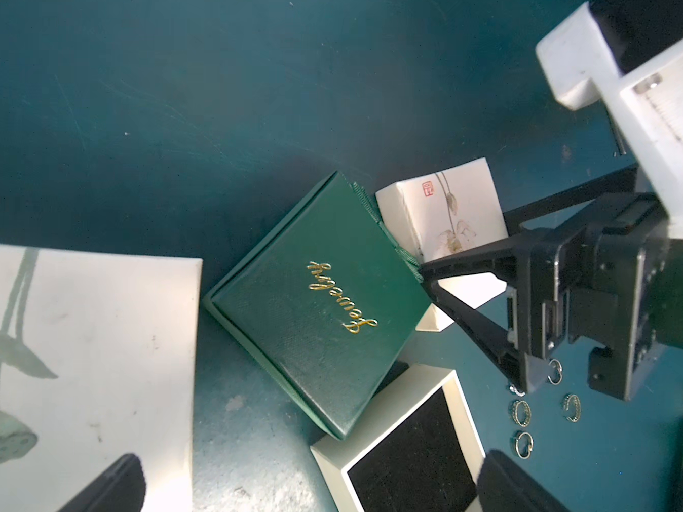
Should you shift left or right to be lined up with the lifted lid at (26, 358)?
left

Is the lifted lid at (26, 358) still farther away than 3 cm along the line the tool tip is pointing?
no

